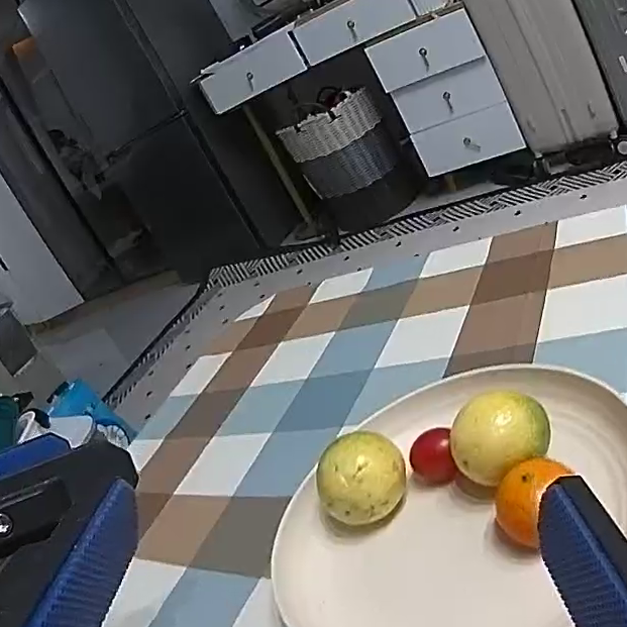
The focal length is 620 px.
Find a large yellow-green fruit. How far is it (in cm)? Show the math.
Pixel: (502, 430)
Edges: (455, 460), (540, 406)
Span in the image = √((540 - 455)² + (460 - 406)²) = 101 px
Real span ≈ 5.0 cm
Distance from the camera = focal length · real span / span in the image = 620 · 5.0 / 101 = 30.7 cm
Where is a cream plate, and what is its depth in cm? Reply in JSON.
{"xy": [423, 599], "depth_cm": 27.3}
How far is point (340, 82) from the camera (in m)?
2.215
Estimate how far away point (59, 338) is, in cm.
311.4
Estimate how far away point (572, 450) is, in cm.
30.3
